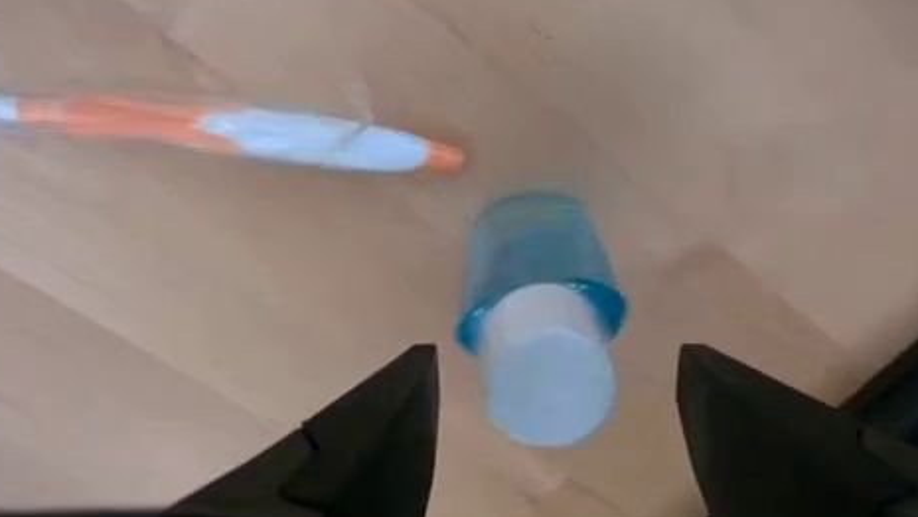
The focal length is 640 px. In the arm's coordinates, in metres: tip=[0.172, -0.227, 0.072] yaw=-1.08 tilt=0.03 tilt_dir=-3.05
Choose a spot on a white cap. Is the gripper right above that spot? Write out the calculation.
White cap: pixel (543, 316)
Where the gripper would land: (568, 373)
Gap right in the picture ~ -0.005 m
Gap up in the picture ~ 0.008 m
Picture right, in the arm's axes = (cos(yaw), sin(yaw)) = (cos(-1.08), sin(-1.08)) = (0.471, -0.882)
Picture up, in the arm's axes = (-sin(yaw), cos(yaw)) = (0.882, 0.471)
Move = gap right * picture right + gap up * picture up = -0.005 * (0.471, -0.882) + 0.008 * (0.882, 0.471) = (0.005, 0.008) m
New position = tip + move = (0.172, -0.227) + (0.005, 0.008) = (0.177, -0.219) m
Distance to move = sqrt(0.005**2 + 0.008**2) = 0.009 m
Lined up (within 0.02 m)? 0.009 < 0.02, so yes
